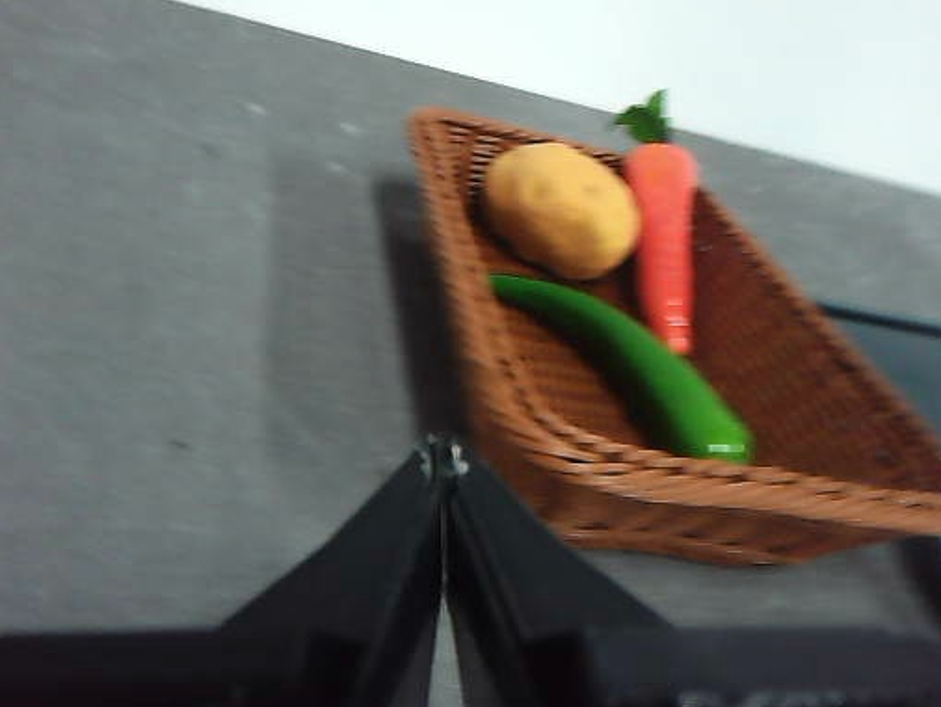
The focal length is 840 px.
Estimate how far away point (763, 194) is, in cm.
77.7
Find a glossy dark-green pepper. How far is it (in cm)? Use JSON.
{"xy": [625, 365], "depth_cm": 36.9}
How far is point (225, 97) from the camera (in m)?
0.57
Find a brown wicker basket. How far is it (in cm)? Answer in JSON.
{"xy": [876, 492], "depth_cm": 28.8}
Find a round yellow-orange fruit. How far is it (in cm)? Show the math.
Location: (560, 209)
Edges: (484, 171), (635, 247)
Apparent span = sqrt((635 - 484)^2 + (247 - 171)^2) = 169 px
Real span: about 9.2 cm
Distance from the camera = focal length * real span / apparent span = 840 * 9.2 / 169 = 45.7 cm
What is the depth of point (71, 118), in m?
0.47
